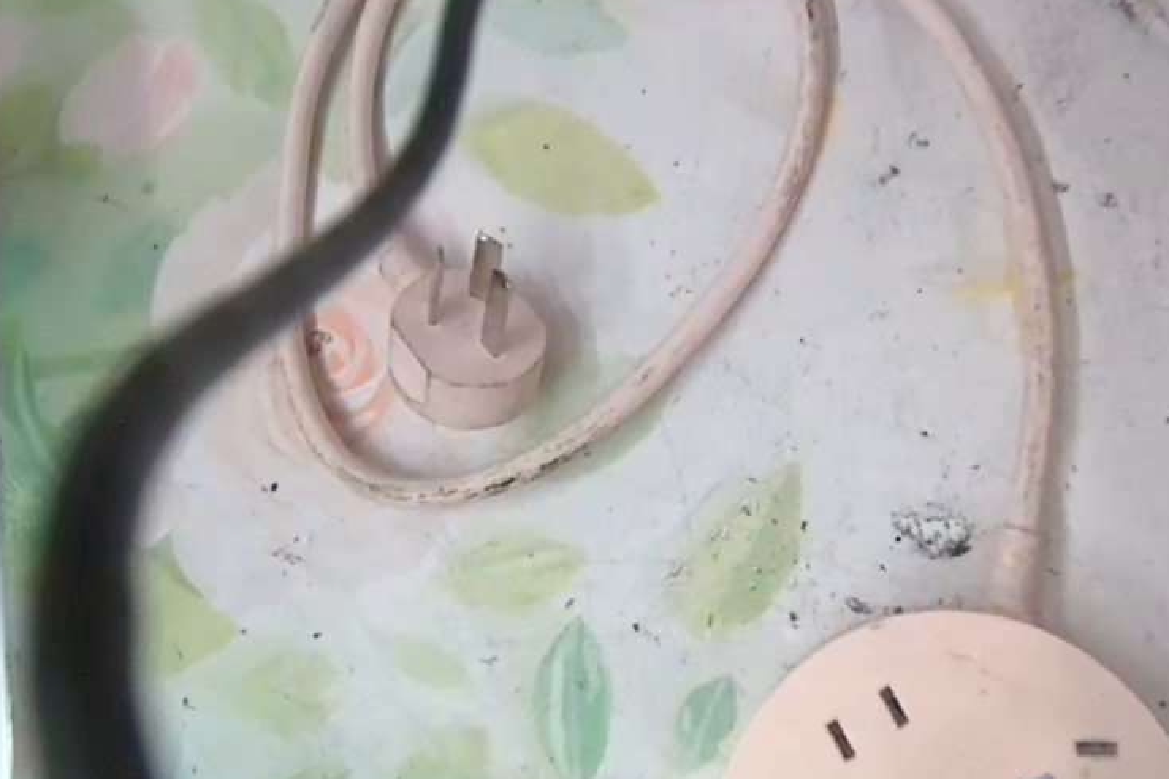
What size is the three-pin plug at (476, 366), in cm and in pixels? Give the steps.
Physical size ≈ 3.8 cm
Endpoints: (423, 272), (508, 422)
Size in the image = √((508 − 423)² + (422 − 272)²) = 172 px
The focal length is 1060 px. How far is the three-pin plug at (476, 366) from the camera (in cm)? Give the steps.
Distance = focal length × physical size / size in the image = 1060 × 3.8 / 172 = 23.4 cm
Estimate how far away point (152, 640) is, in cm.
27.5
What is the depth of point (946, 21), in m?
0.263
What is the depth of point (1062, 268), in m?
0.256
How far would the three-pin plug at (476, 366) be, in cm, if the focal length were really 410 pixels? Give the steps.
Distance = focal length × physical size / size in the image = 410 × 3.8 / 172 = 9.1 cm
